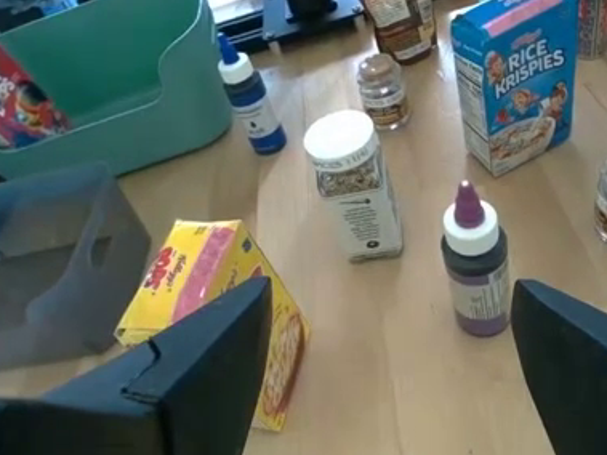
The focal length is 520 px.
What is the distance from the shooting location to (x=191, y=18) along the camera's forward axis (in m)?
0.603

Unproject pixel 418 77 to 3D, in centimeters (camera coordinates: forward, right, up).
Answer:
(51.7, 11.8, 15.3)

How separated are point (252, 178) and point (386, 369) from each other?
237mm

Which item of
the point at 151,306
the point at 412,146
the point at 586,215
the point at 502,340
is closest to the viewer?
the point at 151,306

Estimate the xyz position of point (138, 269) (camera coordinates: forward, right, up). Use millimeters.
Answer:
(451, -138, -35)

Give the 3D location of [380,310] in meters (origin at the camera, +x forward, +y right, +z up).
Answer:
(0.356, 0.053, -0.057)

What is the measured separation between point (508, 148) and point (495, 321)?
0.144 m

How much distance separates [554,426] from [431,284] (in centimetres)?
27.4

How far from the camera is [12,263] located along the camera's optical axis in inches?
20.59

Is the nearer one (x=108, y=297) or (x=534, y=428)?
(x=534, y=428)

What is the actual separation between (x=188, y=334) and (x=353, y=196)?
0.261 meters

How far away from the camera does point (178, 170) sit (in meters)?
0.538

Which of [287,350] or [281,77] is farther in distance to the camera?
[281,77]

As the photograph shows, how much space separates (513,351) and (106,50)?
1.873 feet

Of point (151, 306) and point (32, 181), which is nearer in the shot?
point (151, 306)

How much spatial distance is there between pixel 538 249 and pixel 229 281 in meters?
0.213

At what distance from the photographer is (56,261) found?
503mm

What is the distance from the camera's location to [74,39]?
24.73 inches

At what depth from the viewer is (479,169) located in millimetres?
410

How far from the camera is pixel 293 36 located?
2.043 feet

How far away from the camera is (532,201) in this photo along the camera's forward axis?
374 mm

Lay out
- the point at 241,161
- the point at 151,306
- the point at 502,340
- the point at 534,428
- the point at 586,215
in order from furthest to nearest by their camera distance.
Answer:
1. the point at 241,161
2. the point at 586,215
3. the point at 502,340
4. the point at 534,428
5. the point at 151,306

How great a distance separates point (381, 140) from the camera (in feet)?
1.542
